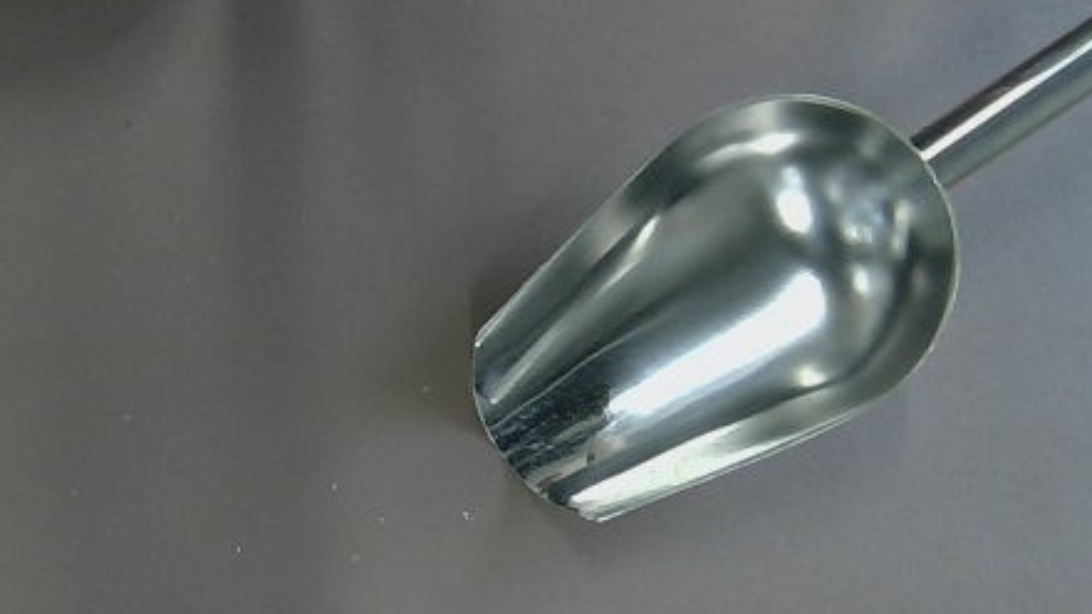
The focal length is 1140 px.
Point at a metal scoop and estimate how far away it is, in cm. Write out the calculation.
Location: (761, 281)
Edges: (762, 99), (945, 313)
Apparent size = √((945 − 762)² + (313 − 99)²) = 282 px
Real size ≈ 8.1 cm
Depth = focal length × real size ÷ apparent size = 1140 × 8.1 ÷ 282 = 32.7 cm
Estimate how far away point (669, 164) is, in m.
0.337
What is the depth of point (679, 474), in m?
0.349
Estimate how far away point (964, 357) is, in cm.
36.6
